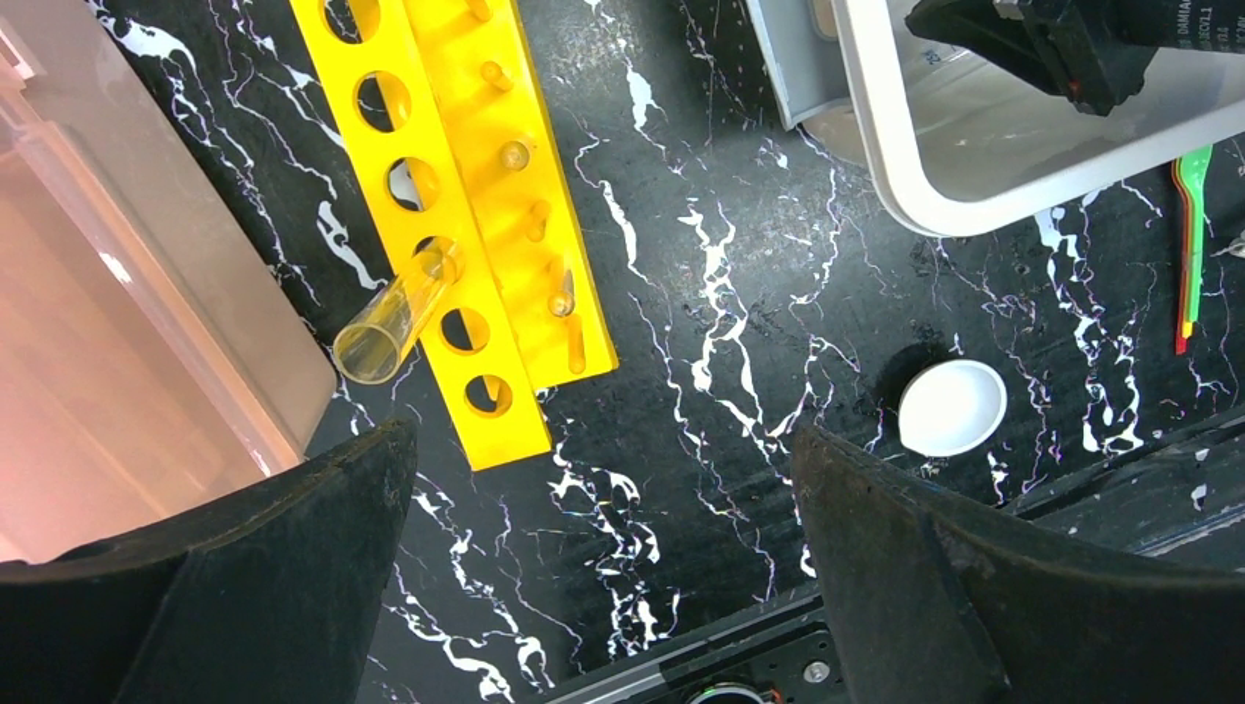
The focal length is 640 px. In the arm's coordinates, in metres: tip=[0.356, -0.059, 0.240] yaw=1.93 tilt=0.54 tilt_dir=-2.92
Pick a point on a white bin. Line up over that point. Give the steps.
White bin: at (982, 150)
Going straight down, the gripper lands at: (577, 281)
Error right in the picture ≈ 0.152 m
Error up in the picture ≈ 0.061 m
Picture right, in the arm's axes = (cos(yaw), sin(yaw)) = (cos(1.93), sin(1.93)) = (-0.352, 0.936)
Picture up, in the arm's axes = (-sin(yaw), cos(yaw)) = (-0.936, -0.352)
Move = error right × picture right + error up × picture up = 0.152 × (-0.352, 0.936) + 0.061 × (-0.936, -0.352) = (-0.111, 0.121) m
New position = tip + move = (0.356, -0.059) + (-0.111, 0.121) = (0.245, 0.062) m
Distance to move = √((-0.111)² + 0.121²) = 0.164 m
Lined up before moving (within 0.02 m)? 0.164 ≥ 0.02, so no
